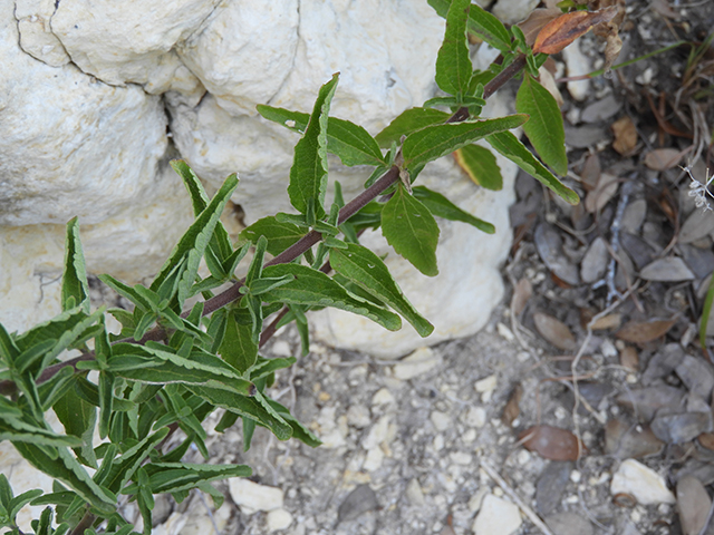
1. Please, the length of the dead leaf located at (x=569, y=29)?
3.2 cm
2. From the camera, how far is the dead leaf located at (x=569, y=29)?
33.1 cm
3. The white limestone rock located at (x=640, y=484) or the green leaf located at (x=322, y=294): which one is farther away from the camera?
The white limestone rock
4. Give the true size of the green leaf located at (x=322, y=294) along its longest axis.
4.6 cm
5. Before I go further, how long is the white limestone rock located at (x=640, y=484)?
3.2 cm
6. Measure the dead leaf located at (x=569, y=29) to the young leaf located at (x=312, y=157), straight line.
10.5 cm
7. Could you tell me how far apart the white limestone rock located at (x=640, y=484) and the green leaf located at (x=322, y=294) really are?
23.3 cm
